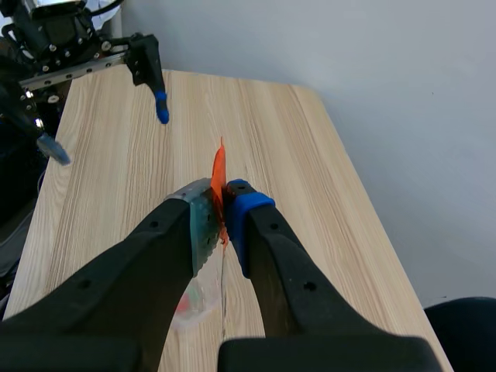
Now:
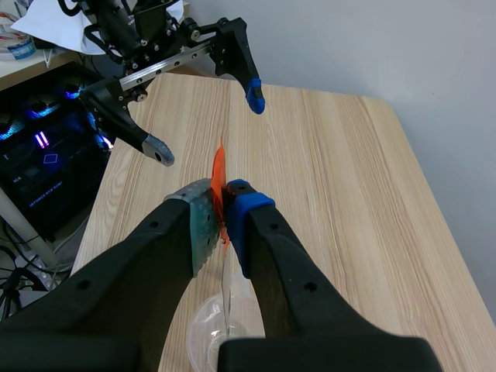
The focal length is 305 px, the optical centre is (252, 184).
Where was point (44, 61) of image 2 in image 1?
out of view
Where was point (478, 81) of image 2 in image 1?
[384, 72]
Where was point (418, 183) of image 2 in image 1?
[341, 158]
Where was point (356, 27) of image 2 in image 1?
[284, 25]
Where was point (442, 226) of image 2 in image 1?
[361, 192]
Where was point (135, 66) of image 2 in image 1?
moved
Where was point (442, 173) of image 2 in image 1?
[365, 153]
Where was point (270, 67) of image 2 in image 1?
[209, 62]
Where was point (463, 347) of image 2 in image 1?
[378, 283]
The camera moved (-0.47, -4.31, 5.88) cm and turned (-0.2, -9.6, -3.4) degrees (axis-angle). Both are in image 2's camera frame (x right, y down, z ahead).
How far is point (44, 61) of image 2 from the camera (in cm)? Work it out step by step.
Same point in image 1: out of view, so can't triangulate
Estimated depth ≈ 61.9 cm
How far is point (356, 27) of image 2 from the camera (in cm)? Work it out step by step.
Same point in image 1: (284, 25)
Lens distortion: small
Without the rotation = (284, 25) rotated by (0.2, 9.6, 3.4) degrees = (347, 22)
Shift in x = 347 − 356 = -9 px, too small to triangulate
Estimated depth ≈ 66.0 cm
